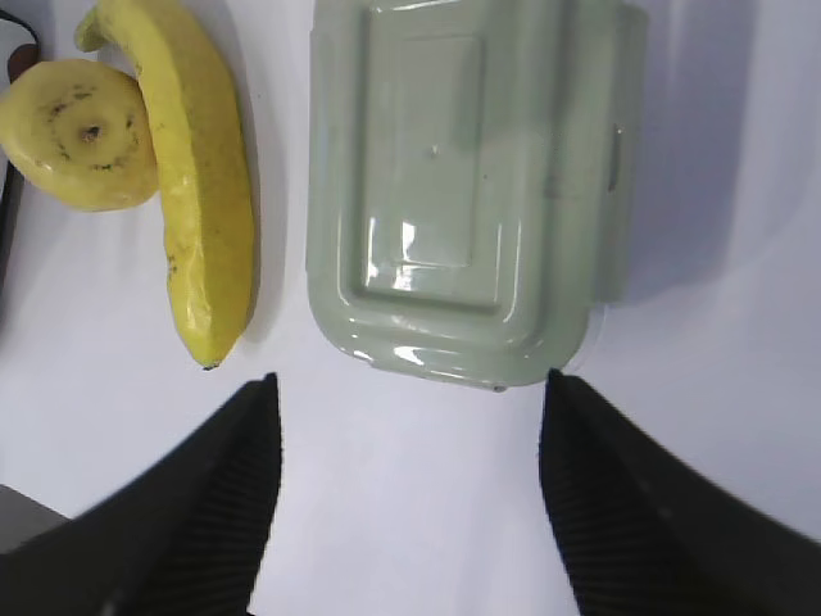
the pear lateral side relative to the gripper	left
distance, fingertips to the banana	19.0 cm
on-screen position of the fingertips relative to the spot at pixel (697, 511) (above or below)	above
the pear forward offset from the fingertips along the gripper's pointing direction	18.2 cm
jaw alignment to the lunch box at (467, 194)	right: 2.0 cm, up: 2.0 cm
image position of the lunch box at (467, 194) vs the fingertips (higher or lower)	higher
